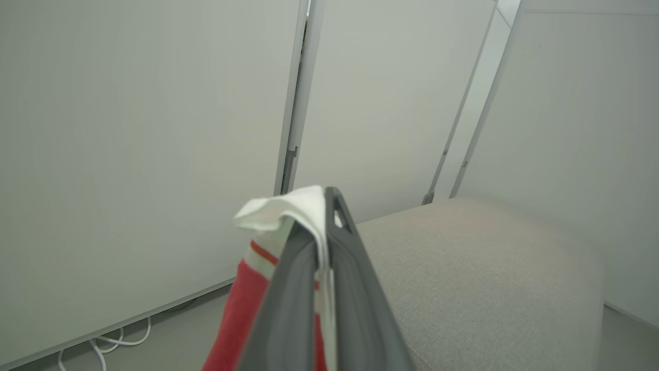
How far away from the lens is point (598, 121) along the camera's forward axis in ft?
3.19

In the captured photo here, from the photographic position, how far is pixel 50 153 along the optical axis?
0.40 m

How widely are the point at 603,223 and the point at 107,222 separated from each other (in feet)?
5.51

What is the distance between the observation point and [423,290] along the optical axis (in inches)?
18.73

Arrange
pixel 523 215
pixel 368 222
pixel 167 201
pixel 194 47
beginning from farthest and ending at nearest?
1. pixel 523 215
2. pixel 368 222
3. pixel 167 201
4. pixel 194 47

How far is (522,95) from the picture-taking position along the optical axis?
1.16 m

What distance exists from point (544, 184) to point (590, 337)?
35.14 inches

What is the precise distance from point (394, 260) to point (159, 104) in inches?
22.98

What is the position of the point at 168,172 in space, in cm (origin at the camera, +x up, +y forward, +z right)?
(1.2, 54.3, -35.2)

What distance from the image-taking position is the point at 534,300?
50.0 cm

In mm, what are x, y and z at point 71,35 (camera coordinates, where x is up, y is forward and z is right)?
(224, 365, -404)

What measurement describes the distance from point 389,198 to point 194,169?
0.94 metres

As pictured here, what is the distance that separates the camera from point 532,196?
1177mm

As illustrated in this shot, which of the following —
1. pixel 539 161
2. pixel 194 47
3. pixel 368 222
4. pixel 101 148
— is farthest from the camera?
pixel 539 161

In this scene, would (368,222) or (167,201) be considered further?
(368,222)

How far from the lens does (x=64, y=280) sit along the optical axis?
47.2 cm

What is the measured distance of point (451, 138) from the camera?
1.45 m

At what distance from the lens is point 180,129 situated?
0.53 m

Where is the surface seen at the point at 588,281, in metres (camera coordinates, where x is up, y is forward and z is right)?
(-0.281, 0.648, 0.707)

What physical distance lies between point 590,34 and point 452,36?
21.59 inches

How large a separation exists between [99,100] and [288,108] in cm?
40.2

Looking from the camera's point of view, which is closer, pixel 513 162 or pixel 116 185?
pixel 116 185

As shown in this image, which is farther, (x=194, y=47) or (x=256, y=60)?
(x=256, y=60)
